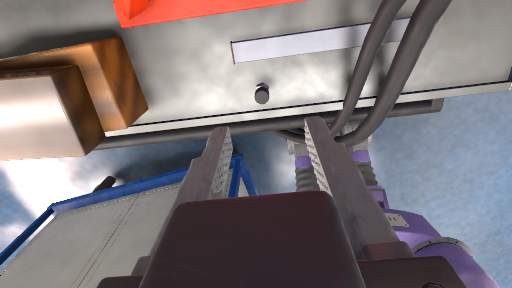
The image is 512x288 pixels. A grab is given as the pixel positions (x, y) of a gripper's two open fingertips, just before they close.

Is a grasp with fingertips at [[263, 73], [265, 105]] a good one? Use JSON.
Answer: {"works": true}

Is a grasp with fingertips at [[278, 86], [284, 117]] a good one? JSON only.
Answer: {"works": false, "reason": "slips"}

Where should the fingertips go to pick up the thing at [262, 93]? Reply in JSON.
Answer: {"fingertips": [[247, 89], [277, 90]]}

